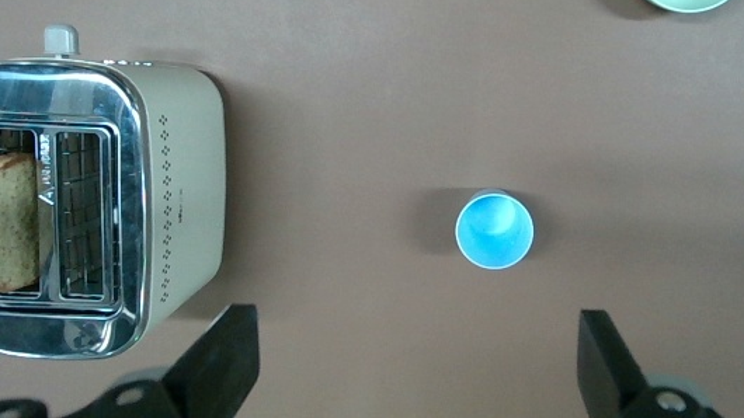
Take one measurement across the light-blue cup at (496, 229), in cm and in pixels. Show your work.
Physical span ≈ 8.1 cm
Edge pixels: (456, 229), (532, 229)
Span in the image = 532 − 456 = 76 px
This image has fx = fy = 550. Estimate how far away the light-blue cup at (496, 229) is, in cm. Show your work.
Depth = focal length × physical span ÷ span in the image = 550 × 8.1 ÷ 76 = 58.6 cm
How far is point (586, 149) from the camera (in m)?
0.619
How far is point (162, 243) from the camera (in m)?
0.473
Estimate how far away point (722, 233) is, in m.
0.630
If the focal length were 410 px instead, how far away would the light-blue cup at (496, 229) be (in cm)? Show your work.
Depth = focal length × physical span ÷ span in the image = 410 × 8.1 ÷ 76 = 43.7 cm
